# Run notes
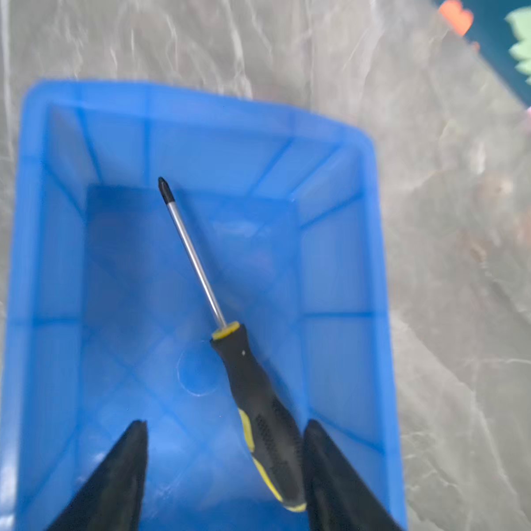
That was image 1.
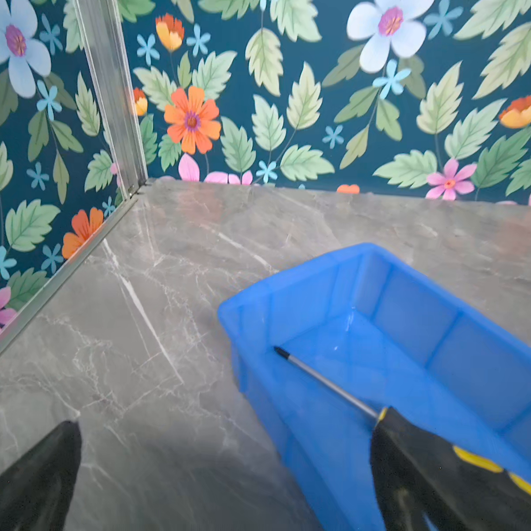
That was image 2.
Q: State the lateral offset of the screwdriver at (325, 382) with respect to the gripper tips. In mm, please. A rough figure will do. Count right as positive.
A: 67
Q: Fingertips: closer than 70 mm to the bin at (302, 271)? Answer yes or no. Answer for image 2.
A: no
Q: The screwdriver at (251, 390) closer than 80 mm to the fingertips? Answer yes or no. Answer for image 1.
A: yes
